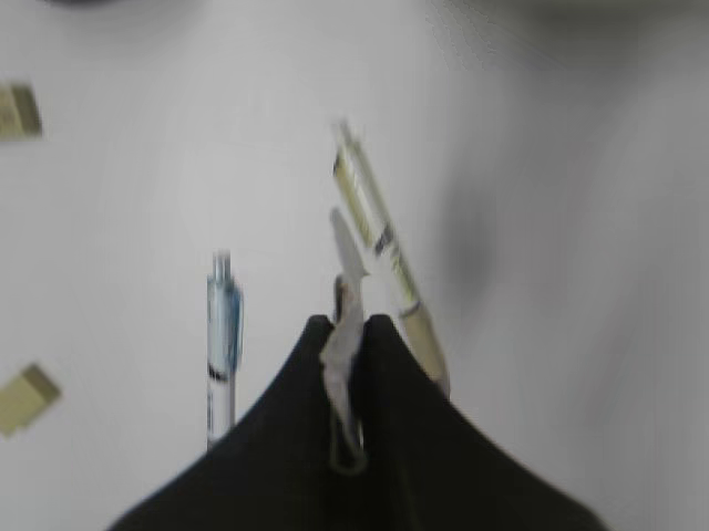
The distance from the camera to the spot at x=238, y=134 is 10.0 inches.
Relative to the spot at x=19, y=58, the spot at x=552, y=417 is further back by 1.9 inches.
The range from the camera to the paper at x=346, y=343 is 4.1 inches.
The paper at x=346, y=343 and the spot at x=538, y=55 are 7.5 inches apart.
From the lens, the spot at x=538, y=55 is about 9.5 inches away.
